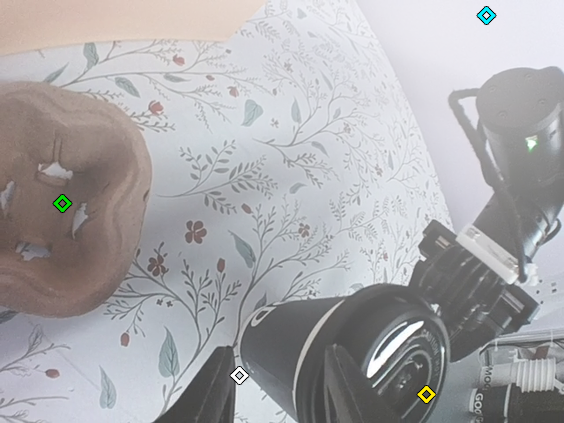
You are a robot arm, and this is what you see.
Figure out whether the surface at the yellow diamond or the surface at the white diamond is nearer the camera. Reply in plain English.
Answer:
Looks like the surface at the yellow diamond.
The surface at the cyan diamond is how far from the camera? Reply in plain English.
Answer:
Depth: 425 millimetres.
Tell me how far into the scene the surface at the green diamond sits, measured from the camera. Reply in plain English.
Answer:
It's 139 millimetres away.
